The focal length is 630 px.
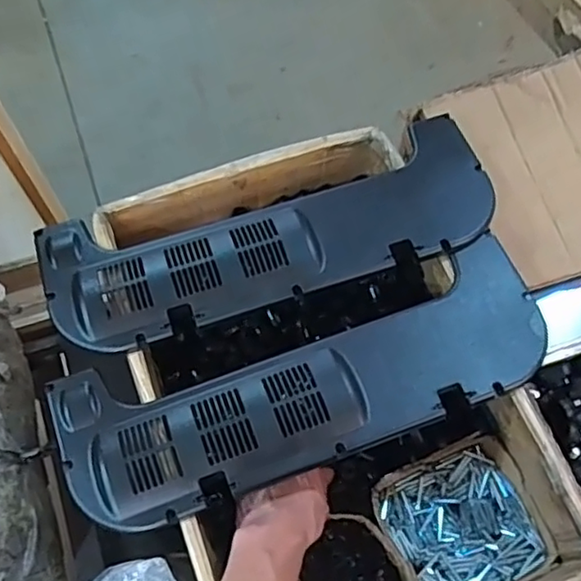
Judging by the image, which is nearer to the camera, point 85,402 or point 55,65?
point 85,402

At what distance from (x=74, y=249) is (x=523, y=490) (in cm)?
53.5

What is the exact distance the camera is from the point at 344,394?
1.924ft

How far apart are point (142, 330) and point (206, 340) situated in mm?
147

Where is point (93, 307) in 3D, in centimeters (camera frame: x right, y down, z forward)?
(-19.5, 1.7, 62.4)

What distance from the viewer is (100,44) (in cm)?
212.2

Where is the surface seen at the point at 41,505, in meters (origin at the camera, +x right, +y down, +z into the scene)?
(-0.237, 0.204, 0.587)

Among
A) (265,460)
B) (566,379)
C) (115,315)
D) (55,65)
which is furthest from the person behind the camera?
(55,65)

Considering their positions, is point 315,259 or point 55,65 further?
point 55,65

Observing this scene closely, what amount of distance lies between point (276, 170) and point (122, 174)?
1.083 meters

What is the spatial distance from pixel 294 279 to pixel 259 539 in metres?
0.251

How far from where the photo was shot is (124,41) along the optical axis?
84.06 inches

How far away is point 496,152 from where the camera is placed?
30.85 inches

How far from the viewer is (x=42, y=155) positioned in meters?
2.051

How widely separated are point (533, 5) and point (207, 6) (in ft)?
4.811

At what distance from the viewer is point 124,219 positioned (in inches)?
27.52

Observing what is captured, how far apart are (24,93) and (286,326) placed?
5.211 feet

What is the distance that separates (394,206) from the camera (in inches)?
26.98

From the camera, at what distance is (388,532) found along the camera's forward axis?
66.0 cm

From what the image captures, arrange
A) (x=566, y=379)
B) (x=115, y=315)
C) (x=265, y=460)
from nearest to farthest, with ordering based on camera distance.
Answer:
1. (x=265, y=460)
2. (x=115, y=315)
3. (x=566, y=379)

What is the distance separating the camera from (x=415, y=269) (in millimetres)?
743

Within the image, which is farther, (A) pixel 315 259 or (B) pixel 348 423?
(A) pixel 315 259

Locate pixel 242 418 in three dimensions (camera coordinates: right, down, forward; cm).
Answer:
(-4.4, 11.7, 57.3)
